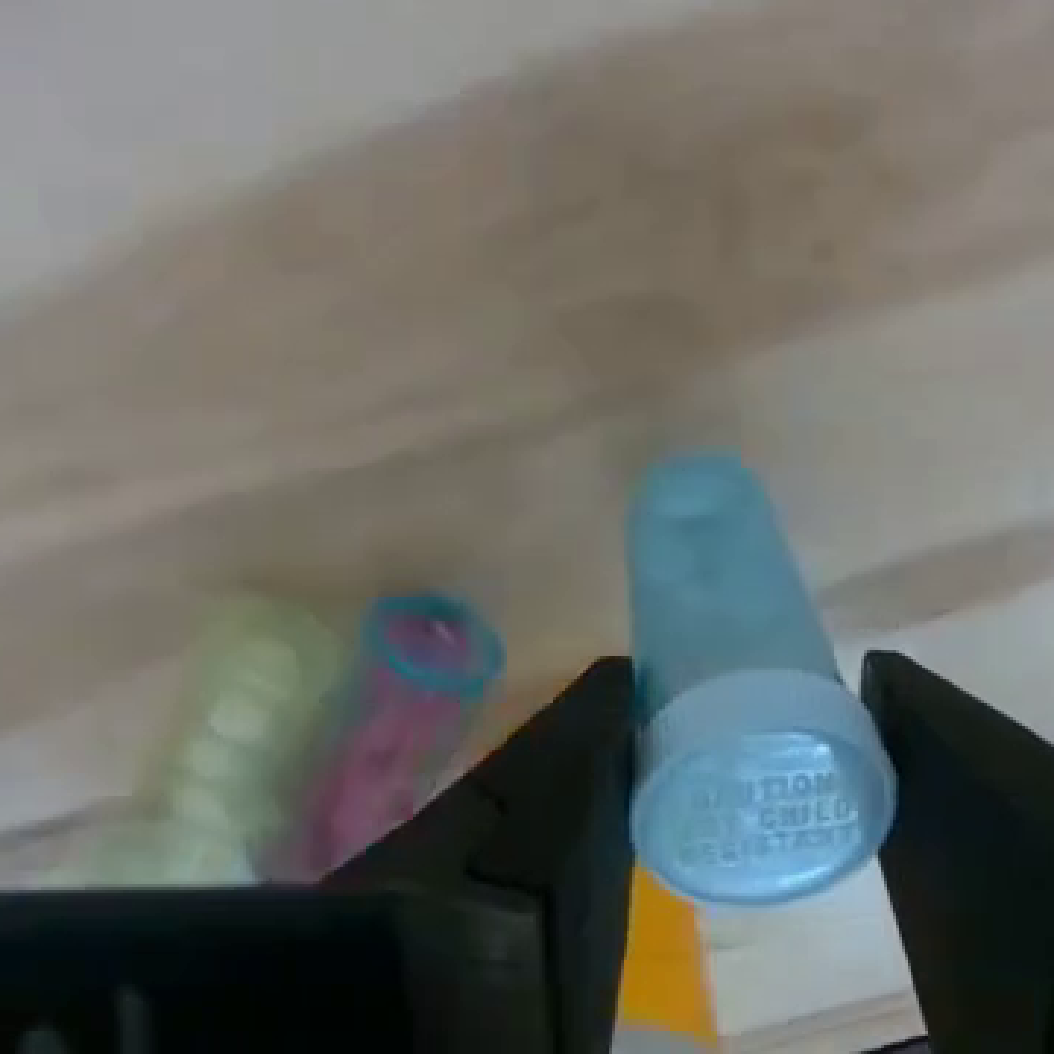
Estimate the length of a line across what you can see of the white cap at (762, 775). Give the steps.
Actual size: about 2.2 cm
Opposite edges: (762, 671), (762, 903)
Size in the image = 903 - 671 = 232 px
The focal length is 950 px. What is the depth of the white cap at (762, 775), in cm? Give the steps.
Distance from the camera = focal length * actual size / size in the image = 950 * 2.2 / 232 = 9.0 cm
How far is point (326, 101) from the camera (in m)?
0.119
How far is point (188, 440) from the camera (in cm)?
14.0
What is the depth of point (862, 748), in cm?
8.7
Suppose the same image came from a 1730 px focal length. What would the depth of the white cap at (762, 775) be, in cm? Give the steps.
Distance from the camera = focal length * actual size / size in the image = 1730 * 2.2 / 232 = 16.4 cm
